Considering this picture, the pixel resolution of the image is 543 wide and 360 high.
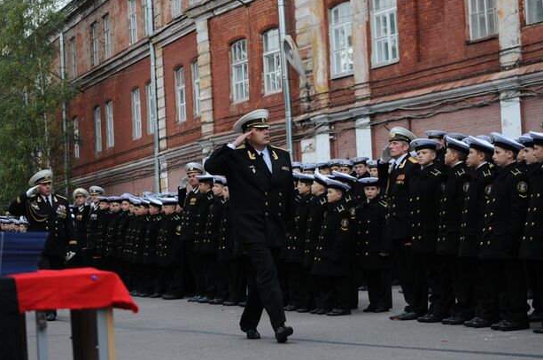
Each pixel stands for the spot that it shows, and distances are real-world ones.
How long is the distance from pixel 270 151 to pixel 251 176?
1.51 ft

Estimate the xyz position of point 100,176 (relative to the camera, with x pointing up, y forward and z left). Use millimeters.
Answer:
(129, 43934, 7114)

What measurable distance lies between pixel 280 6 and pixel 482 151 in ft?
55.2

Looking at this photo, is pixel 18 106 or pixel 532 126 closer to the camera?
pixel 532 126

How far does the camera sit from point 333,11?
2665 centimetres

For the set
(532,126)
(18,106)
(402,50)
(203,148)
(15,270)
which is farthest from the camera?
(18,106)

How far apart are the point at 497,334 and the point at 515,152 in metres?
1.97

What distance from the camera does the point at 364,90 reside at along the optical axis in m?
25.3

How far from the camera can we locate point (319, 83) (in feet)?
88.7

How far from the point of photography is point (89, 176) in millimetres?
45517

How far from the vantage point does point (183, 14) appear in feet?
112

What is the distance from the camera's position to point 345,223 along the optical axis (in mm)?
14001

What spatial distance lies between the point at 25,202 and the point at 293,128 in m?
14.4

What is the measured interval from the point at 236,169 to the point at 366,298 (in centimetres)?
612

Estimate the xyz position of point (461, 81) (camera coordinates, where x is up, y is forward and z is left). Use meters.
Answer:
(2.07, 22.18, -3.96)

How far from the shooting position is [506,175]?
11114 mm

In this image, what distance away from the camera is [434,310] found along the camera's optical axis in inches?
481

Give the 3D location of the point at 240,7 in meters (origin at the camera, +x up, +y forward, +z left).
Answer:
(4.98, 30.54, 0.90)

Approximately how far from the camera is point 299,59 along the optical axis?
26.8 m

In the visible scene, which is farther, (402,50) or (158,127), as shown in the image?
(158,127)

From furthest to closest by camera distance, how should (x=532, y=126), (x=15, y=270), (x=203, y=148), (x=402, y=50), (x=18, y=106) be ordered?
(x=18, y=106) → (x=203, y=148) → (x=402, y=50) → (x=532, y=126) → (x=15, y=270)

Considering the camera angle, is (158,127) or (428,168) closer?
(428,168)

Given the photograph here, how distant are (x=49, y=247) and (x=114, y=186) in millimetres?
27967
